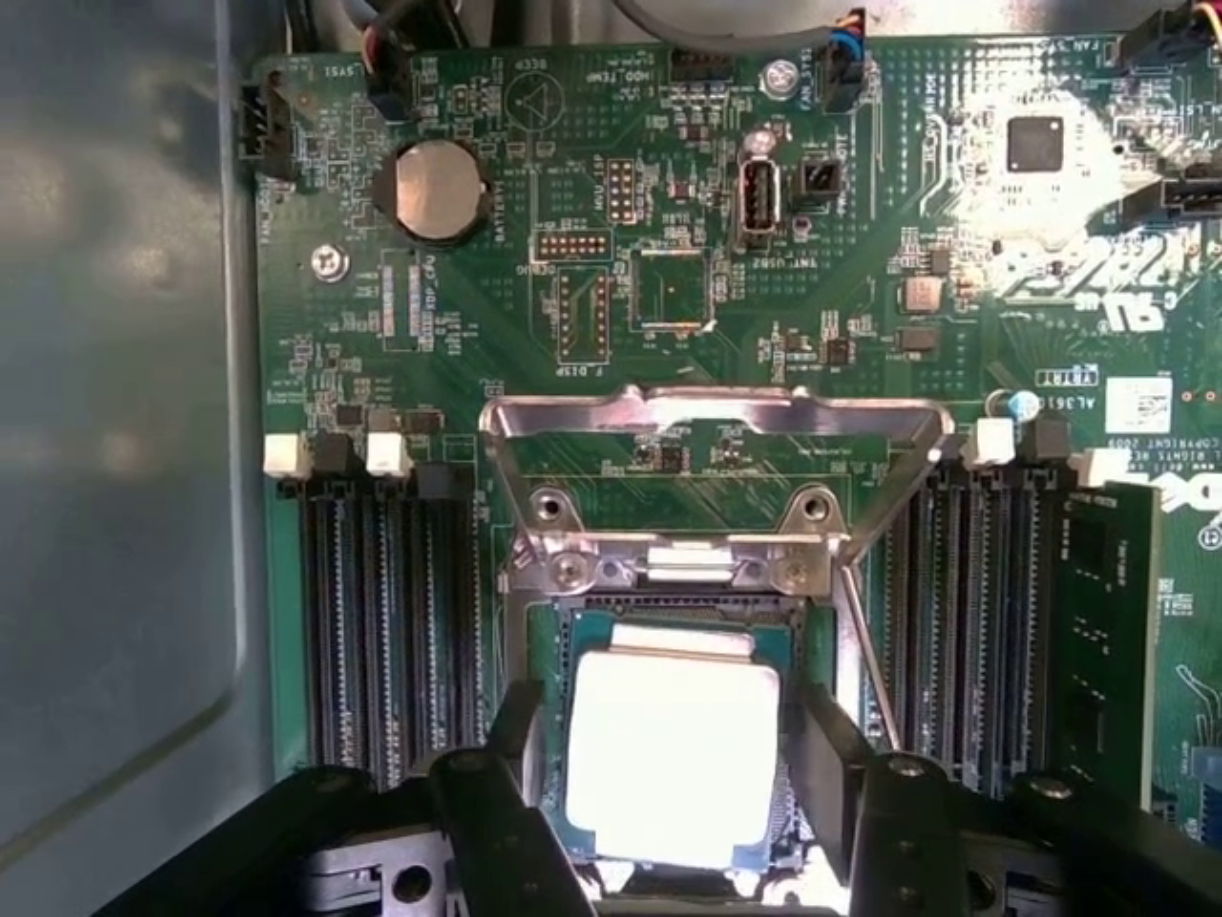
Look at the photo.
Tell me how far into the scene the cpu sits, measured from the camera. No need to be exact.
Maybe 16 centimeters.
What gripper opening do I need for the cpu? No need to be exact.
Around 4 centimeters across.
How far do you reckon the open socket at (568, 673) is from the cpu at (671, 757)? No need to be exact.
About 3 centimeters, straight-line.
